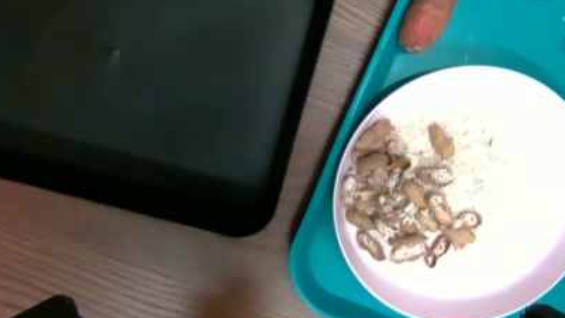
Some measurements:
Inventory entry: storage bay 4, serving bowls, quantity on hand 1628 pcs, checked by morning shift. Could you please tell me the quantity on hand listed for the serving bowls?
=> 1628 pcs
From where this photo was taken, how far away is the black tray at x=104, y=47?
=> 0.312 meters
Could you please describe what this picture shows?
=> A wooden-looking surface holds an empty black tray beside a teal tray, which carries a pale pink bowl of brown, peanut-like pieces with small crumbs and a reddish-brown elongated object near the top edge.
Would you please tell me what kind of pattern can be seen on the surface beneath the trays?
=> It has a streaky wood-grain pattern.
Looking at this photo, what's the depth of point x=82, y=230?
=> 0.337 meters
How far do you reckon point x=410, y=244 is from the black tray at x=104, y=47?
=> 0.252 meters
